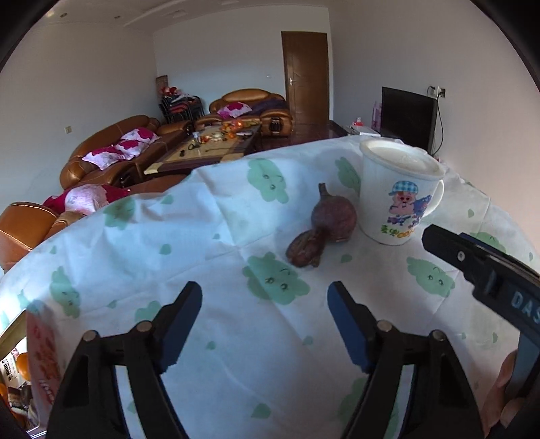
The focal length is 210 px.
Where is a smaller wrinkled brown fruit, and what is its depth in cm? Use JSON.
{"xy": [305, 248], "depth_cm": 17.0}
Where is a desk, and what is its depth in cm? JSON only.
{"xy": [236, 331], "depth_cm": 14.3}
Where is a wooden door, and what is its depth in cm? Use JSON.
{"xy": [305, 74], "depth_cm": 311.1}
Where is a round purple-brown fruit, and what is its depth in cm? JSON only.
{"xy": [334, 216], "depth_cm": 18.1}
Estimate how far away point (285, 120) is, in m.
2.793
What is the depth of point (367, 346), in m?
0.060
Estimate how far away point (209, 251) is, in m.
0.199
